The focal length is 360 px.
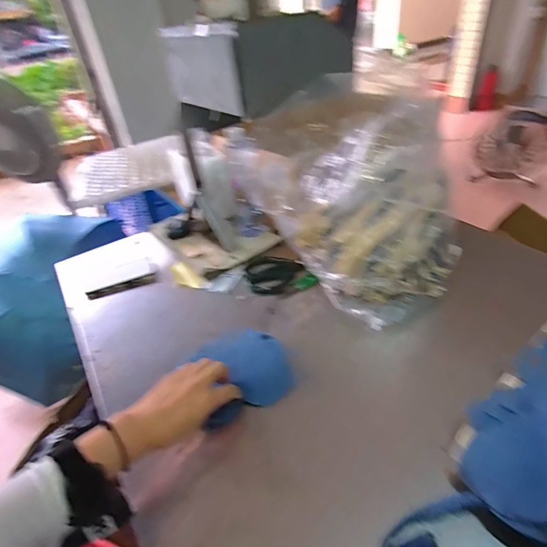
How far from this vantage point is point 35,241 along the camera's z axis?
1.52 meters

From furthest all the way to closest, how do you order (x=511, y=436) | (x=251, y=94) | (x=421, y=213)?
(x=251, y=94)
(x=421, y=213)
(x=511, y=436)

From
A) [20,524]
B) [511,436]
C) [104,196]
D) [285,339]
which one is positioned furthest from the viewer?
[104,196]

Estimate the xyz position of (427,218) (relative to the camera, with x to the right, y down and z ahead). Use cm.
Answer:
(27.0, -9.6, 62.8)

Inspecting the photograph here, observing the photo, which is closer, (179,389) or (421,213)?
(179,389)

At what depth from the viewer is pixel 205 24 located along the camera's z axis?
1.03m

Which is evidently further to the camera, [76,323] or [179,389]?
[76,323]

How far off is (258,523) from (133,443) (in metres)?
0.16

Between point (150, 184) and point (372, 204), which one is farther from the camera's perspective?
point (150, 184)

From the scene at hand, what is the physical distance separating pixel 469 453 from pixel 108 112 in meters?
2.52

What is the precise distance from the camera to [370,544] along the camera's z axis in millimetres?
352

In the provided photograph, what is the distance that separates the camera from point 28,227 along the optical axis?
5.297 ft

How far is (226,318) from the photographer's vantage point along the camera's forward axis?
666 millimetres

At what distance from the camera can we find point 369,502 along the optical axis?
38.9cm

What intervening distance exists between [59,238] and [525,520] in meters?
1.77

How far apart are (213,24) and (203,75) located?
1.018ft

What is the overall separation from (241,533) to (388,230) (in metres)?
0.46

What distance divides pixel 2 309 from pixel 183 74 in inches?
46.08

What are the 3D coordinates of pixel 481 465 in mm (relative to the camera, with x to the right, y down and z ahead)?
(219, 202, 378)

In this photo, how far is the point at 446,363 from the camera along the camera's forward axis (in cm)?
62.7

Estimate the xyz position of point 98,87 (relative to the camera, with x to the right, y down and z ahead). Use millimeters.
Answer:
(-1046, -1108, 2142)

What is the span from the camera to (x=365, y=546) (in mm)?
350

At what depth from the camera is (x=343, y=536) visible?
356 millimetres
